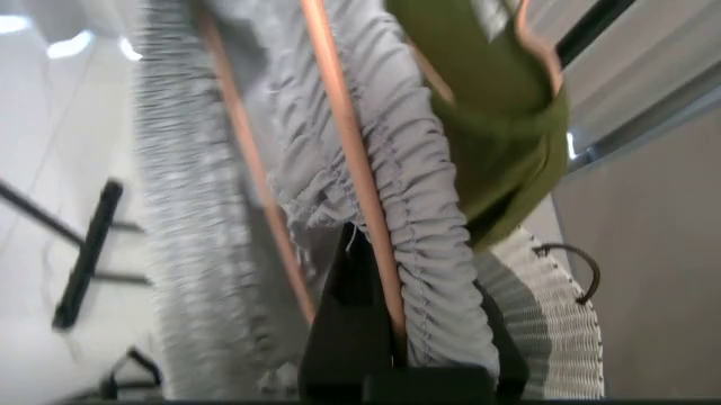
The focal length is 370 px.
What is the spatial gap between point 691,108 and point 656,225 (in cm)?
37.6

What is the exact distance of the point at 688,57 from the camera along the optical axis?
46.74 inches

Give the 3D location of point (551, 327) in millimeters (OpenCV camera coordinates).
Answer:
(475, 308, 879)

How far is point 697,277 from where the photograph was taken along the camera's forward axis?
1.019m

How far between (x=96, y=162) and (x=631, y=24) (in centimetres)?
167.5

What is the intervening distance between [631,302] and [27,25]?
2.158 metres

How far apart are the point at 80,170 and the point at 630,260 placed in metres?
1.764

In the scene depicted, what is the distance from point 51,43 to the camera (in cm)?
114.0

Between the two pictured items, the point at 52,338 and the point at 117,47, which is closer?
the point at 52,338

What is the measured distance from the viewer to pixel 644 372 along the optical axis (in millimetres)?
1100

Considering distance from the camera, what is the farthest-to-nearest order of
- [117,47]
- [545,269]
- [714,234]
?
[117,47] > [714,234] > [545,269]

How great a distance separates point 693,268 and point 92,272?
1.682 m

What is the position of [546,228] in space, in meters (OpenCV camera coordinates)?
(0.753, 0.105, 1.432)

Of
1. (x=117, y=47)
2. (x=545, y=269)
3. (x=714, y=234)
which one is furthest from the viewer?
(x=117, y=47)

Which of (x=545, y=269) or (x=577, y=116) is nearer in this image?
(x=545, y=269)

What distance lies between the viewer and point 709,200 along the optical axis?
1.023 metres

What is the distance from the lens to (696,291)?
1.016 m

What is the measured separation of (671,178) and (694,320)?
427 millimetres

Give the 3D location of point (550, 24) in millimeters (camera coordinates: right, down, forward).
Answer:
(568, -528, 1054)

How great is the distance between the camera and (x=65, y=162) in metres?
1.057

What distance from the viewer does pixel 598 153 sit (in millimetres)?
1448

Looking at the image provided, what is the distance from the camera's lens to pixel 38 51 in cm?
116.6

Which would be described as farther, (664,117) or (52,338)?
(664,117)
